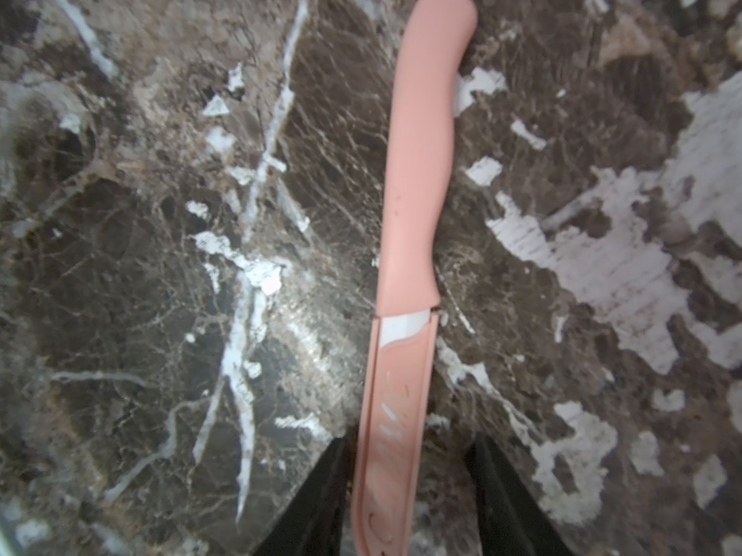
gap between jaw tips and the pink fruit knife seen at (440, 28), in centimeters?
11.6
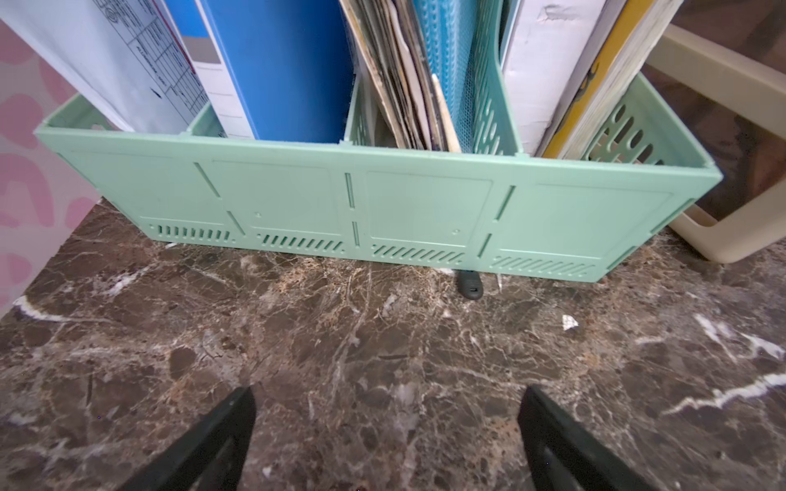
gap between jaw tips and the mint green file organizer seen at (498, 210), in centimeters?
10.3
